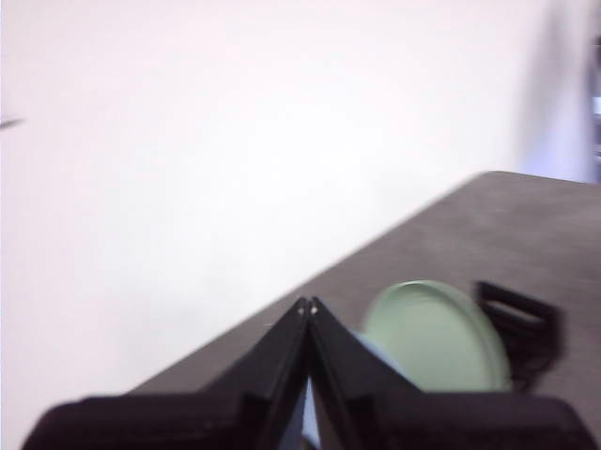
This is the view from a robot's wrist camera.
> Is the point at (368, 202) further back in the scene than the point at (561, 373)? Yes or no?
Yes
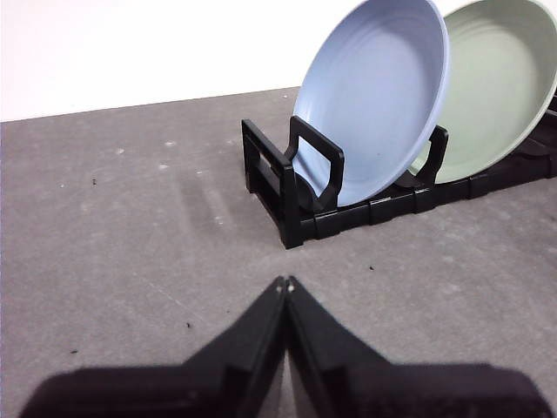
> Is the point at (338, 163) further back in the scene than the point at (446, 175)? Yes or no?
No
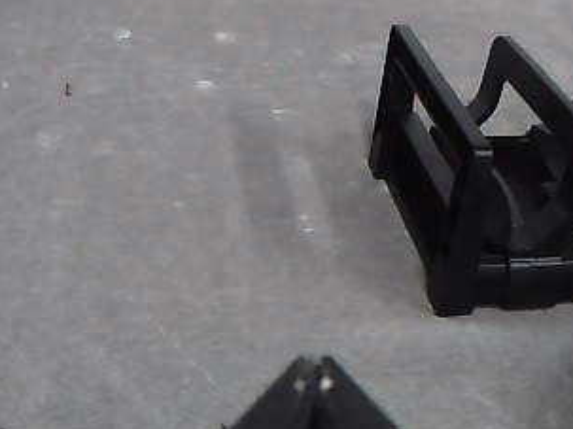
> Is the point at (326, 131) further back in the scene than the point at (4, 254)? Yes or no?
Yes
